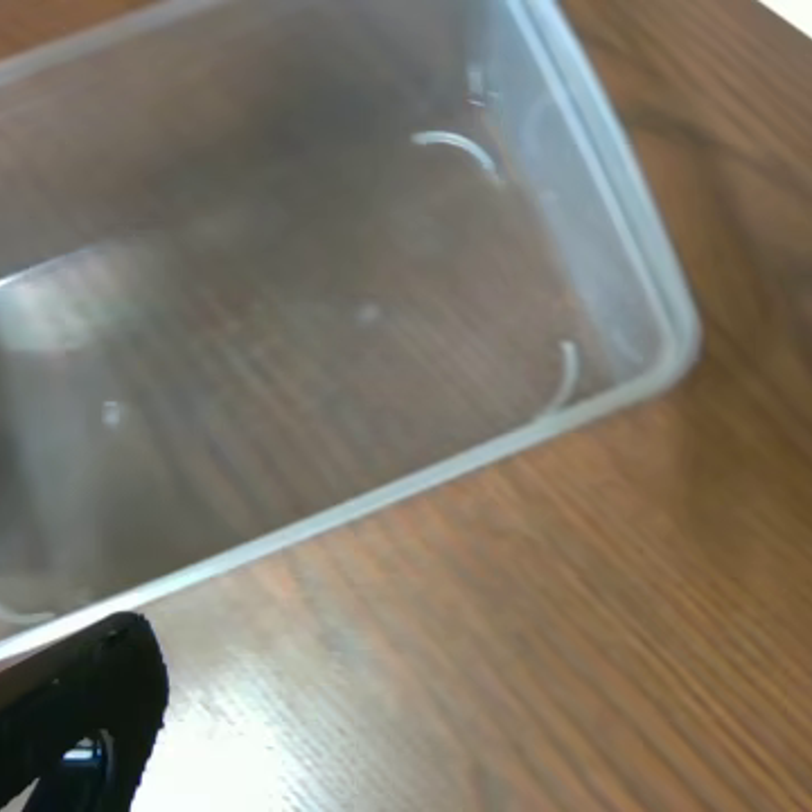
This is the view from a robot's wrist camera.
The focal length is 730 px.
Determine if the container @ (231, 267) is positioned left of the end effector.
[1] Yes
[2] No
1
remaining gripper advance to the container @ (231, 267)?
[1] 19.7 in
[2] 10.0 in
2
